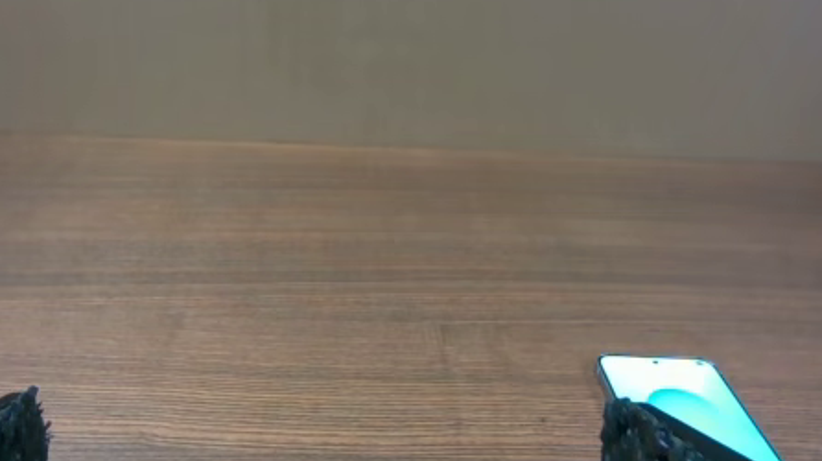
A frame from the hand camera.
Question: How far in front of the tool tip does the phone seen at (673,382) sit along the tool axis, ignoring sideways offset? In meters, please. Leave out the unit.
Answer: 0.192

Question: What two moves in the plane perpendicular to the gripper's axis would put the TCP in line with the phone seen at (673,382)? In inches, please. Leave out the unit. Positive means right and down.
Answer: (7.6, 6.3)

